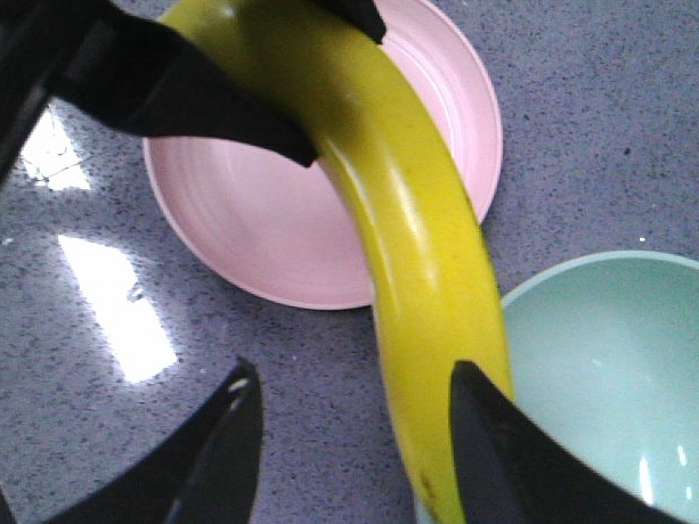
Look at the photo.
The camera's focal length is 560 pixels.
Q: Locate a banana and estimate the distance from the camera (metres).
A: column 421, row 263, 0.16 m
